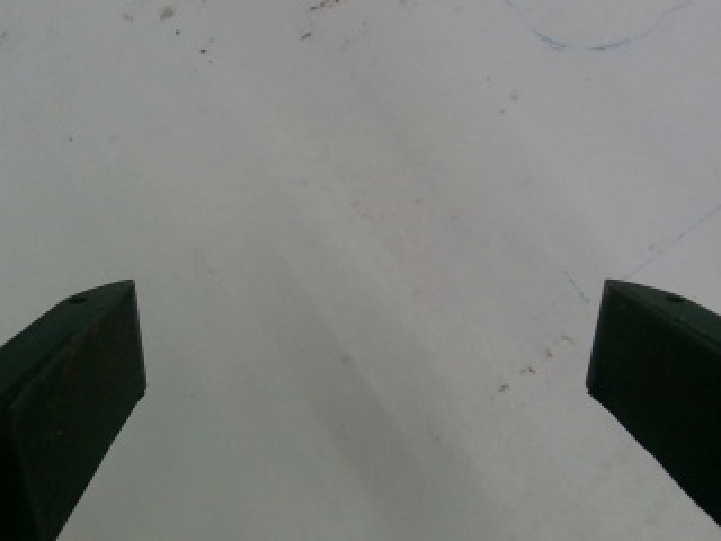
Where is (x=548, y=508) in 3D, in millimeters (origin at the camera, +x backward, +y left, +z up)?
(-177, -66, -84)

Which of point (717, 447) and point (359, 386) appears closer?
point (717, 447)

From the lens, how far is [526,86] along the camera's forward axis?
199 mm

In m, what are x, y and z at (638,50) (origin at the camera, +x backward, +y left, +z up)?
(-0.205, -0.111, 0.088)

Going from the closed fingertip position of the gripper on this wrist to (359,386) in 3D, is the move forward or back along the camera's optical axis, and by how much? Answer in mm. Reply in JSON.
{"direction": "forward", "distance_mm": 65}

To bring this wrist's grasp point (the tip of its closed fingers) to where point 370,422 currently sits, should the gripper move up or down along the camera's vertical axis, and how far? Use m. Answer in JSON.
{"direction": "down", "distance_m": 0.048}

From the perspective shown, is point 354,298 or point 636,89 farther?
point 636,89

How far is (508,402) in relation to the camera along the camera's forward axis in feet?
0.59

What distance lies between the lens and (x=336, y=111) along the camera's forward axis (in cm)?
19.1

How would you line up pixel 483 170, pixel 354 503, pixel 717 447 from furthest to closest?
pixel 483 170 > pixel 354 503 > pixel 717 447

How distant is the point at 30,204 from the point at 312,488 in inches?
5.90

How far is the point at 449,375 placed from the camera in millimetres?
181

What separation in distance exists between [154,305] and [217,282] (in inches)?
0.98

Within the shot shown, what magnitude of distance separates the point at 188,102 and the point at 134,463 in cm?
13.7

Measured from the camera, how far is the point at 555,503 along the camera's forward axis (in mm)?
177

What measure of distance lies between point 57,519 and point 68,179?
154mm

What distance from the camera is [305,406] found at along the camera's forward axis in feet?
0.58

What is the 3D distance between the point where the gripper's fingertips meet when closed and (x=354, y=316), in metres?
0.07

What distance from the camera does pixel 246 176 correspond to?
0.608ft

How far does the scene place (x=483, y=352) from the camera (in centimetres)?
18.3

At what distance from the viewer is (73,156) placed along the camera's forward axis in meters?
0.18

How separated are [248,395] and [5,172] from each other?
0.419 feet

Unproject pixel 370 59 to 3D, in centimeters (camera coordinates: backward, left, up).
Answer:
(-19.5, -0.4, 8.4)

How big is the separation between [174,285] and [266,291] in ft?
0.11

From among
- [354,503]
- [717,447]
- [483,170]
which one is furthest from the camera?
[483,170]

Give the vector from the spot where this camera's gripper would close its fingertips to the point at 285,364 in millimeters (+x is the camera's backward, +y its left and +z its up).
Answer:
(-64, 27, -28)

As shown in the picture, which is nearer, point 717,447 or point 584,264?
point 717,447
